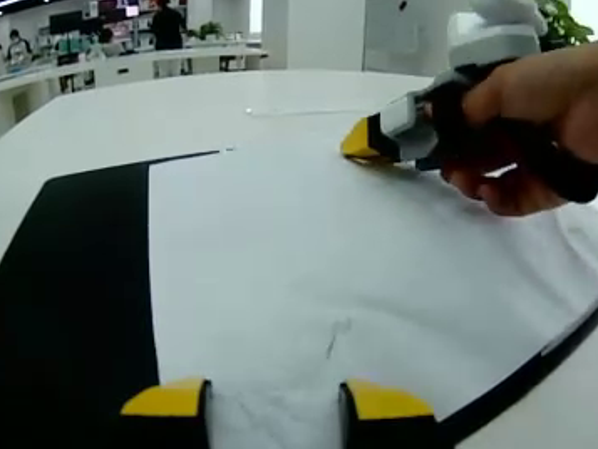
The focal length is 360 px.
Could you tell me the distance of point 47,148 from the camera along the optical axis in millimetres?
377

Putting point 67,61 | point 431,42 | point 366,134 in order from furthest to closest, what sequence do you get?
1. point 67,61
2. point 431,42
3. point 366,134

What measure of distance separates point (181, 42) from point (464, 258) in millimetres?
4677

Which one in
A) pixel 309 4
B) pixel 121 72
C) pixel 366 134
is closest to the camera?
pixel 366 134

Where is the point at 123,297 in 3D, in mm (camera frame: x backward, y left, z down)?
(-160, 89, 37)

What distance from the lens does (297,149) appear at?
1.104ft

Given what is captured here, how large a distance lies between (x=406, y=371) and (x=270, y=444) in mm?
59

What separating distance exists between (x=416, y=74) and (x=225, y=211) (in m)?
3.401

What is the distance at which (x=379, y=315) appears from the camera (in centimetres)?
15.3

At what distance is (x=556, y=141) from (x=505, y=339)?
0.108 metres

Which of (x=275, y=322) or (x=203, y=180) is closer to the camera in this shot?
(x=275, y=322)

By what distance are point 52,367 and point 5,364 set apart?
0.093 ft

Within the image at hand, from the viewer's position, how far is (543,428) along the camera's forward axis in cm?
10.0

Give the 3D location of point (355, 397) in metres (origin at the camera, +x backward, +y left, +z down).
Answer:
(-0.101, -0.019, 0.055)

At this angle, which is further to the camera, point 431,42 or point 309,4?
point 431,42

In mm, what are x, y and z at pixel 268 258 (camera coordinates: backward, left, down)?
(-191, 16, 19)

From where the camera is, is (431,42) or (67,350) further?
(431,42)

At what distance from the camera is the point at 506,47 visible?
172mm

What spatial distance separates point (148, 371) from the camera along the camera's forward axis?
4.90 inches

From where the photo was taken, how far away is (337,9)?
256.5cm

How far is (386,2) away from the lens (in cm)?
298.1

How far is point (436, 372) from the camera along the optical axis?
4.90 inches

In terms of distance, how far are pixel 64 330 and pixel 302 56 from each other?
9.524 ft
